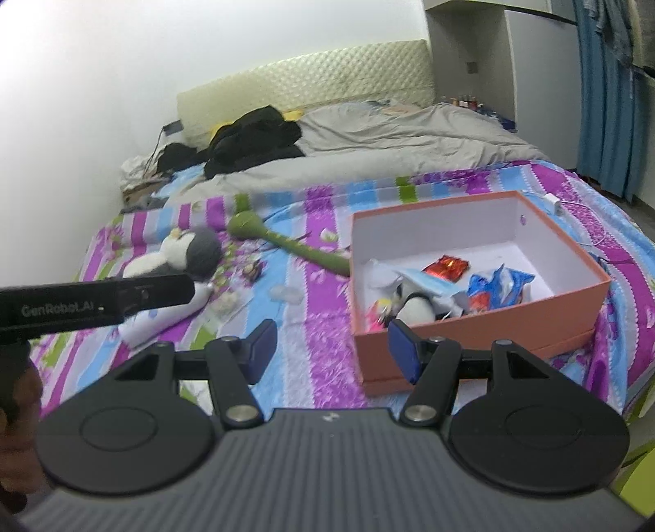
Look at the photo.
What's the distance between the point at column 274, row 194 and the small panda plush located at column 412, row 306? Use a full sentence.

From the point at column 274, row 194 to the small panda plush located at column 412, row 306 it is 58.3 cm.

How far from the point at column 459, row 205 is the red foil packet located at column 445, row 266? Use a full sentence.

The red foil packet located at column 445, row 266 and the point at column 459, row 205 sit about 12.0 cm from each other.

hey which is further back, the red foil packet located at column 445, row 266 or the blue face mask located at column 430, row 282
Use a full sentence.

Of the red foil packet located at column 445, row 266 and the blue face mask located at column 430, row 282, the one with the larger depth is the red foil packet.

What depth would a depth sensor at the camera report for the blue crinkled wrapper located at column 500, row 282? Use a full sentence.

Relative to the camera, the blue crinkled wrapper located at column 500, row 282 sits at a depth of 39.0 cm.

how far past the small panda plush located at column 412, row 306 is the point at column 294, row 184, depth-wise
Use a full sentence.

The depth gap between the small panda plush located at column 412, row 306 and the farther point at column 294, row 184 is 45.4 cm.

please estimate depth for the point at column 303, row 143
Use a full sentence.

The point at column 303, row 143 sits 120.1 cm from the camera.

i need the depth for the point at column 413, row 45
Use a full sentence.

Along the camera's viewing axis, the point at column 413, row 45 is 168.3 cm out.

Along the viewing direction, how far away is the point at column 459, row 205? Use a full sentence.

The depth of the point at column 459, row 205 is 53.3 cm.

